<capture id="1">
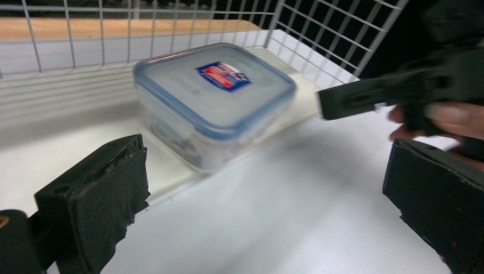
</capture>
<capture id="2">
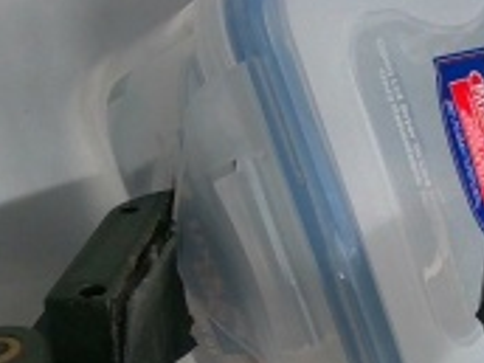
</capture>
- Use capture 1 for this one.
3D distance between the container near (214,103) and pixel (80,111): 11.2 cm
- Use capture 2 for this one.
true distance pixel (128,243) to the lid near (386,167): 3.9 cm
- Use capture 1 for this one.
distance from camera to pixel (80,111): 19.5 cm
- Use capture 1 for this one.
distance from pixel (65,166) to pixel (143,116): 6.3 cm
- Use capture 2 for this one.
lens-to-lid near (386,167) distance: 9.0 cm
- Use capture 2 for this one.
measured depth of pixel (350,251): 7.9 cm
